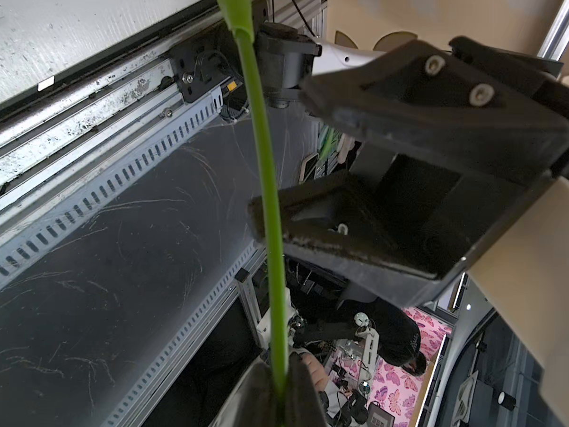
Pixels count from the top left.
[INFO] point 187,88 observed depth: 41.5 cm
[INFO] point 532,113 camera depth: 9.9 cm
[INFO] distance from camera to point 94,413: 51.2 cm
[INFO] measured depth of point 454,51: 13.4 cm
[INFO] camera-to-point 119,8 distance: 31.6 cm
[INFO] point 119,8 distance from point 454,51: 33.1 cm
